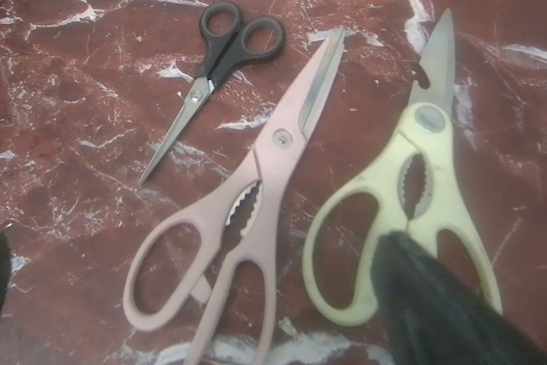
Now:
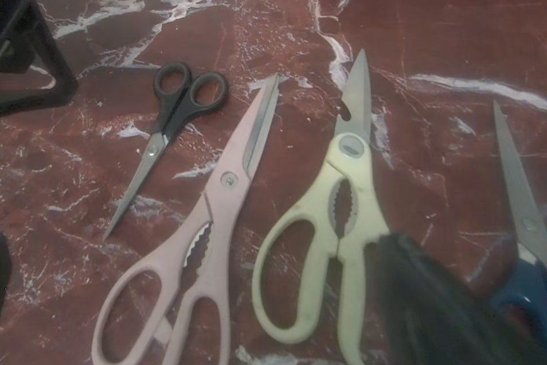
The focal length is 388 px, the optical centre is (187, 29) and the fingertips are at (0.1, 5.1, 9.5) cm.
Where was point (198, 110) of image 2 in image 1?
[249, 57]
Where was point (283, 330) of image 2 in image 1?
[336, 309]
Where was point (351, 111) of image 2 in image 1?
[430, 78]
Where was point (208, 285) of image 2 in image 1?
[254, 248]
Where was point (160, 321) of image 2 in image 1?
[198, 278]
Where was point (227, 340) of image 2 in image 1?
[272, 309]
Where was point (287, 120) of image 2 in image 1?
[351, 79]
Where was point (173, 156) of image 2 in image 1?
[218, 104]
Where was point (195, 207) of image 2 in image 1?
[242, 163]
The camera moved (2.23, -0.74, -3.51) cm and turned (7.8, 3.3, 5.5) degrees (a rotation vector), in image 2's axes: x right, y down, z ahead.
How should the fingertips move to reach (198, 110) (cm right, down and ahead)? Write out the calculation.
Match in image 1: (249, 57)
Lens distortion: small
Corrected for the turn = (249, 57) rotated by (-7.8, -3.3, -5.5) degrees = (232, 105)
Disparity in x = 232 - 198 = 34 px
Pixels from centre = 232 - 187 = 45 px
Depth = (focal length * move right - pixels from centre * move ahead) / disparity = (388 * 2.23 - 45 * (-3.51)) / 34 = (865.24 - (-157.95)) / 34 = 1023.19 / 34 = 30.1 cm
Right of the camera ≈ 0.8 cm
Down from the camera ≈ 5.8 cm
From the fingertips = (right, down, depth) - fingertips = (0.8, 5.8, 30.1) - (0.1, 5.1, 9.5) = (0.7, 0.7, 20.6) cm
Would closing now pinch that exact spot? no
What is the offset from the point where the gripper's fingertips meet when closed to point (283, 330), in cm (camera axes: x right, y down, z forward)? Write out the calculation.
Match in image 1: (336, 309)
Lens distortion: small
Corrected for the turn = (336, 309) rotated by (-7.8, -3.3, -5.5) degrees = (357, 373)
Disparity in x = 357 - 283 = 74 px
Pixels from centre = 357 - 187 = 170 px
Depth = (focal length * move right - pixels from centre * move ahead) / disparity = (388 * 2.23 - 170 * (-3.51)) / 74 = (865.24 - (-596.7)) / 74 = 1461.94 / 74 = 19.8 cm
Right of the camera ≈ 4.9 cm
Down from the camera ≈ 14.4 cm
From the fingertips = (right, down, depth) - fingertips = (4.9, 14.4, 19.8) - (0.1, 5.1, 9.5) = (4.8, 9.3, 10.3) cm
Would closing now pinch that exact spot? no
